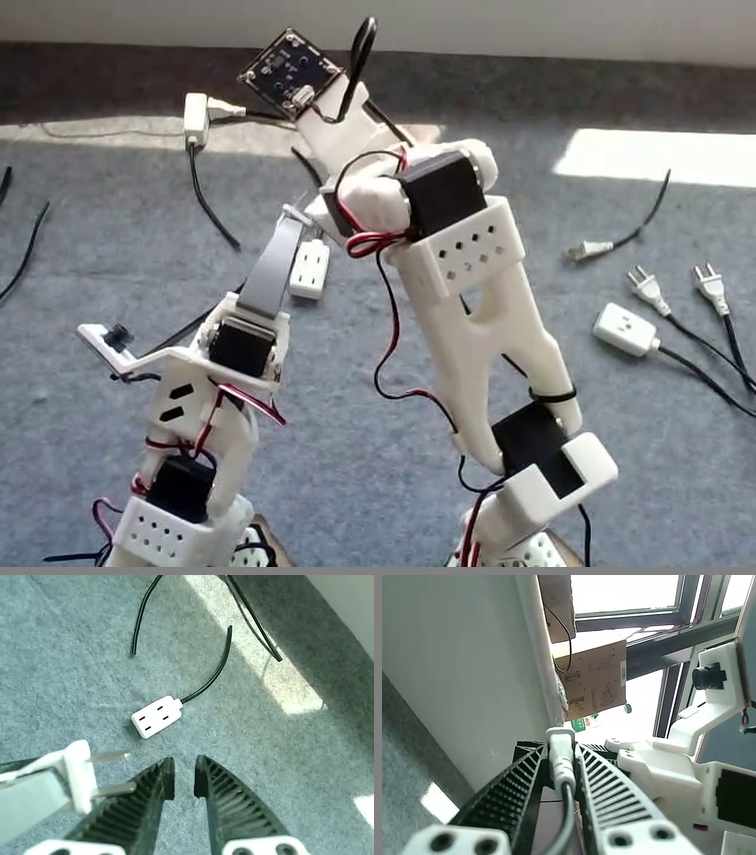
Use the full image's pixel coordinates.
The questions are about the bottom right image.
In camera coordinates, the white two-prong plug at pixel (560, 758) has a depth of 5.0 in.
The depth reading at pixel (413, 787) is 14.5 in.
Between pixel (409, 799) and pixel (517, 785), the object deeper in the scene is pixel (409, 799).
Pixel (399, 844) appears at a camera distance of 11.6 in.
